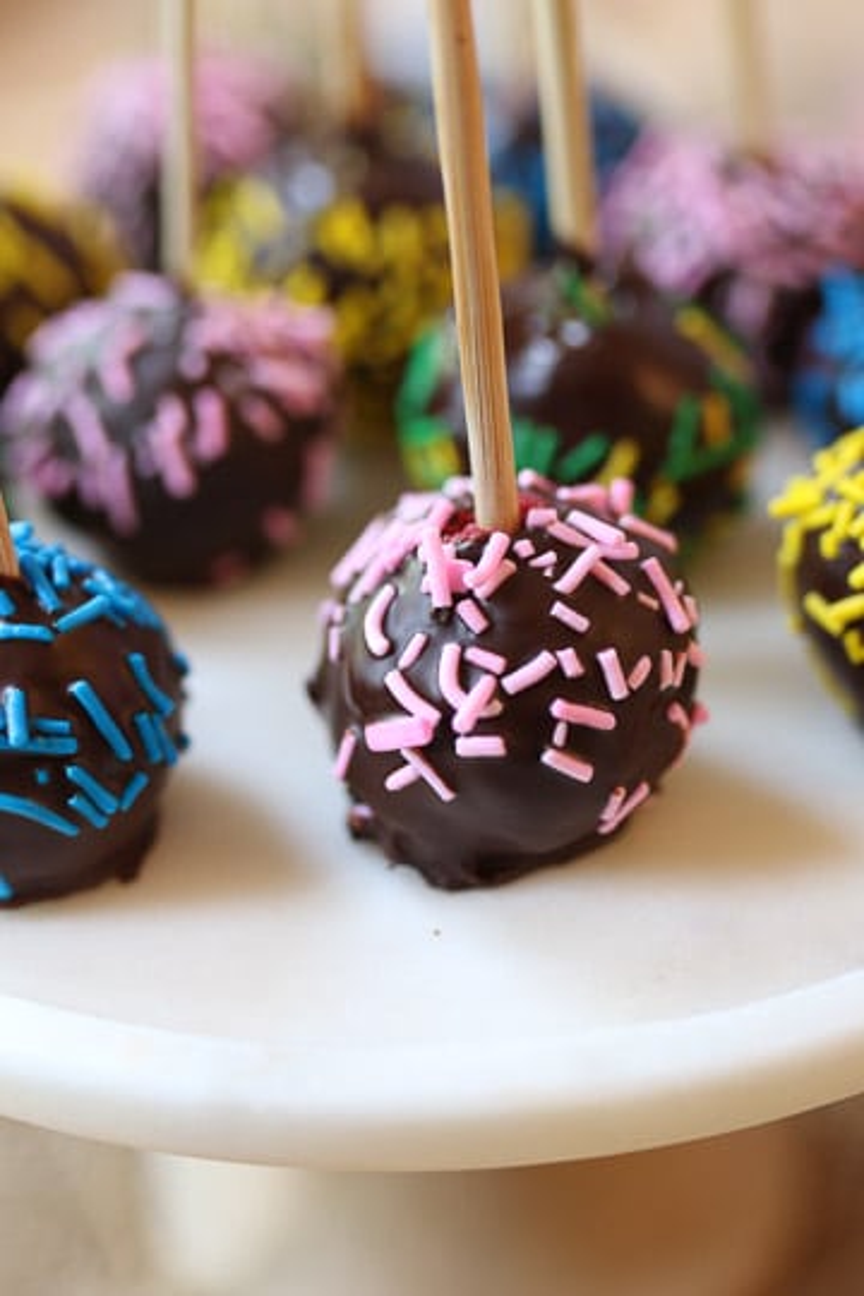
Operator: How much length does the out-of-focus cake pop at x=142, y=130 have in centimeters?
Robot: 3.5cm
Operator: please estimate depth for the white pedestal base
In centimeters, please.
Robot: 26.4cm
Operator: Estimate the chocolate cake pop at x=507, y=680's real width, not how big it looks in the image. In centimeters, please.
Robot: 3.6cm
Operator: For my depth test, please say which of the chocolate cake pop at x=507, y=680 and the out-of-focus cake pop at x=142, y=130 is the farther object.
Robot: the out-of-focus cake pop
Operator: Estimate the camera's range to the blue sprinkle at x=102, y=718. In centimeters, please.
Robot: 24.4cm
